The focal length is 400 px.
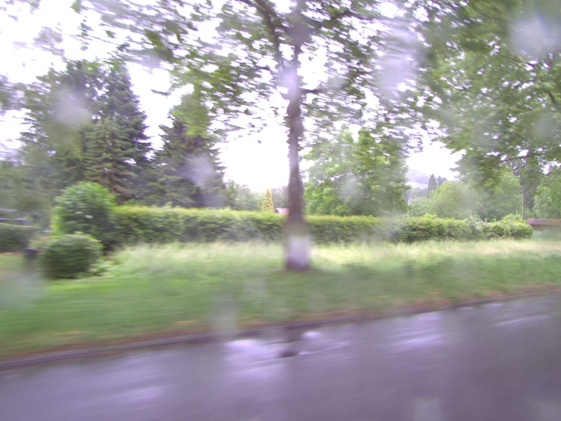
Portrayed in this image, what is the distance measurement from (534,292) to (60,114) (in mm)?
15483

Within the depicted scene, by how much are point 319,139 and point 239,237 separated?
1132 cm

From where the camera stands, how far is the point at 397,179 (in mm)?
34118

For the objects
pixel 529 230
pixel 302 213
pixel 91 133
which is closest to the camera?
pixel 302 213

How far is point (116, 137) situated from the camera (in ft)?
125

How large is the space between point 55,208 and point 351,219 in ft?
60.3

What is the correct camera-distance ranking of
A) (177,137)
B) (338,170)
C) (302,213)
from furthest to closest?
(177,137) > (338,170) > (302,213)

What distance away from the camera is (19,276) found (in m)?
15.2

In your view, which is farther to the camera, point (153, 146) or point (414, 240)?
point (153, 146)

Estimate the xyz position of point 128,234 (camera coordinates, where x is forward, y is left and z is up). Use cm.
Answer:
(2188, 828, -124)

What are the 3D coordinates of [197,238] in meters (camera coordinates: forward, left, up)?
(23.20, 4.83, -1.57)

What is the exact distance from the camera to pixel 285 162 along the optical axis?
10289 millimetres

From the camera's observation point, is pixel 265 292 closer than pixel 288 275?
Yes

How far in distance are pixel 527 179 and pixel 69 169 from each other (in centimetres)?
3989

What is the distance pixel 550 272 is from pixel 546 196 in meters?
65.4

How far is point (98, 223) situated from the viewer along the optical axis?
872 inches

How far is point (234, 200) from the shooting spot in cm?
5049

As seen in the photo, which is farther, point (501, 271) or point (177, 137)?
point (177, 137)

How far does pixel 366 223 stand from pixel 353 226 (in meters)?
1.05

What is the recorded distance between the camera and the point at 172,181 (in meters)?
47.2

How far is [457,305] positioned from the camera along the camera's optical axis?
24.9 ft

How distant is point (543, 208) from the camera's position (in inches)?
2559

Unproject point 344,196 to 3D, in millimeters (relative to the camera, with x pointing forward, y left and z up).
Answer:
(31150, -5065, 1084)
